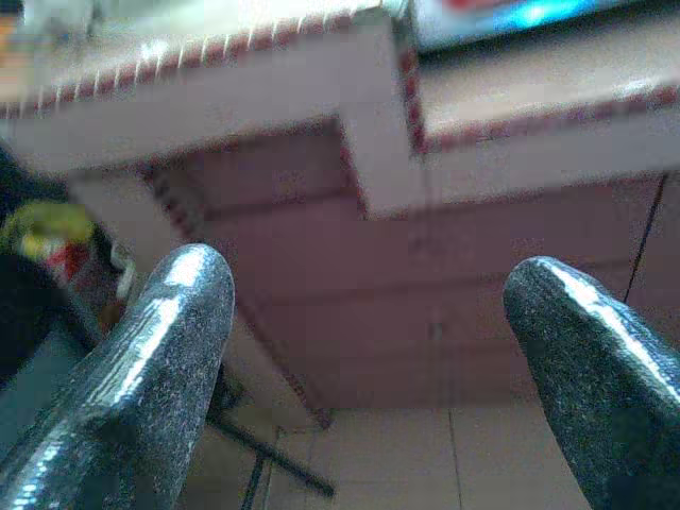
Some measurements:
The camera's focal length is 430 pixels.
need distance the surface at (x=187, y=128) to the surface at (x=571, y=146)
Answer in mm. Leave out the unit.
308
depth from camera for the surface at (x=377, y=213)
Answer in mm. Leave out the unit.
400
Please determine how far apart the surface at (x=321, y=39) and the surface at (x=188, y=394) are. Answer in mm. Leave out the unit.
280
